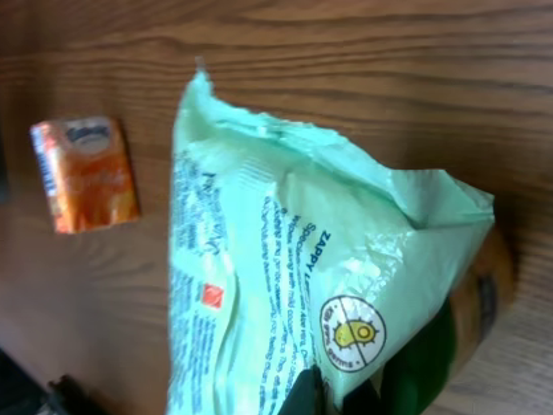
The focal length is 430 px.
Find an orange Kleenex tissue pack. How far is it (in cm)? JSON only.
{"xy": [80, 145], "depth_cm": 28.7}
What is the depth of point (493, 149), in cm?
15.9
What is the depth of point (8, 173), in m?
0.485
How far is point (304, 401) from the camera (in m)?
0.076
